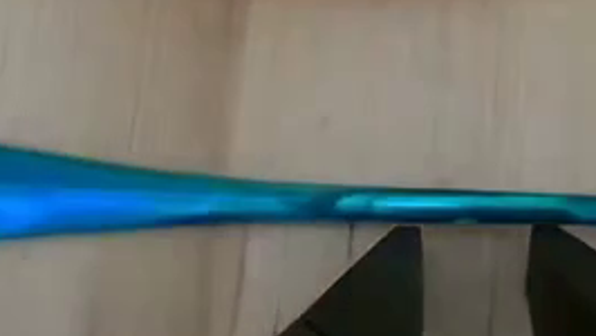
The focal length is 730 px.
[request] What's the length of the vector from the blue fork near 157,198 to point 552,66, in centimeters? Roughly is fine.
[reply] 6
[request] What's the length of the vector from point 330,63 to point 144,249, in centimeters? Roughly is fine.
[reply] 4
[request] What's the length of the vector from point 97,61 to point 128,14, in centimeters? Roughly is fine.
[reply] 1
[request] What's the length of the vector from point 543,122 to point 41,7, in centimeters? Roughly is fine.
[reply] 8
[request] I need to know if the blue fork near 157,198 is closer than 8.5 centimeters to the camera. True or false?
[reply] false
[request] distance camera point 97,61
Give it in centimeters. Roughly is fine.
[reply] 12
